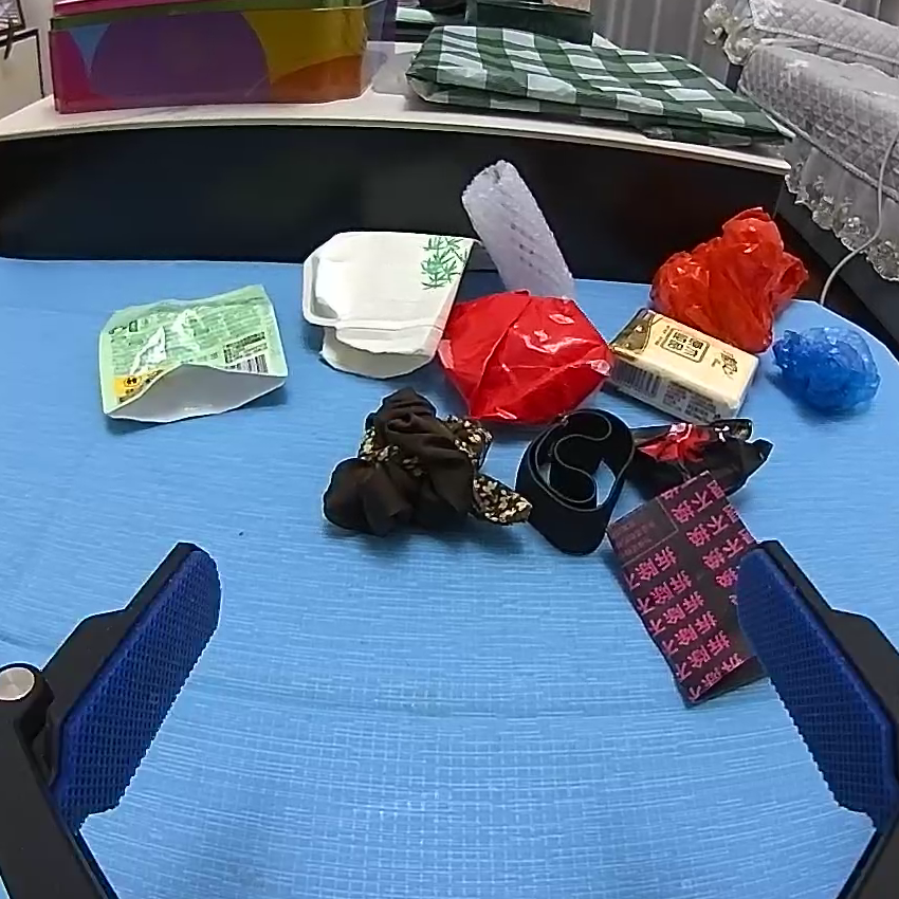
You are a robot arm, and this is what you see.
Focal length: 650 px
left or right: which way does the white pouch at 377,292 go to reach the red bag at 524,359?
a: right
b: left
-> a
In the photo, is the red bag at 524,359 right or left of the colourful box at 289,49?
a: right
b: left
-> a
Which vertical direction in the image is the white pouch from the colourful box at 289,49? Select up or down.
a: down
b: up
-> a
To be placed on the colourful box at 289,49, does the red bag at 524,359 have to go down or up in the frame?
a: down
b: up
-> b
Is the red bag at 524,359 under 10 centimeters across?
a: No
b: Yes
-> b
